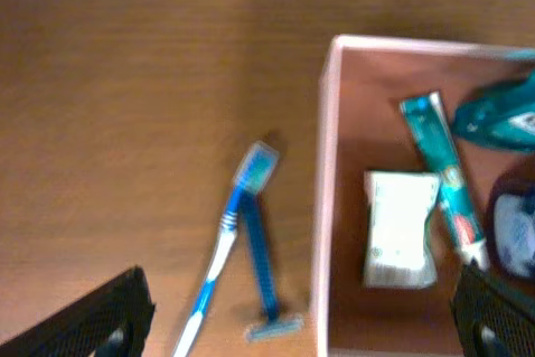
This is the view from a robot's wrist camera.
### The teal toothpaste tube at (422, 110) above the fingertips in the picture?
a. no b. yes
b

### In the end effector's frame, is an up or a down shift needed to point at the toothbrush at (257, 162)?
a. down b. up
a

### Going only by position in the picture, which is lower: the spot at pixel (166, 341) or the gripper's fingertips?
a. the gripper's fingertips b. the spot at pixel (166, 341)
b

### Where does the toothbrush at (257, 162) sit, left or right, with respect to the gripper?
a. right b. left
b

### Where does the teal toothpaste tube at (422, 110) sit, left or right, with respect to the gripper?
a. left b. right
b

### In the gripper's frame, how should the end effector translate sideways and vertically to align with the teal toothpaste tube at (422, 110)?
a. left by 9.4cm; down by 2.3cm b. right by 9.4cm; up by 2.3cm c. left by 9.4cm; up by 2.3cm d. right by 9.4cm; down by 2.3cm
d

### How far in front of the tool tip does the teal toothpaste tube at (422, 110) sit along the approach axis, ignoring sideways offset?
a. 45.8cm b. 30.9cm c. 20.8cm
c

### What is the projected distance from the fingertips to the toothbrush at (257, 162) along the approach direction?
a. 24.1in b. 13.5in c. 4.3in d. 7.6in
d

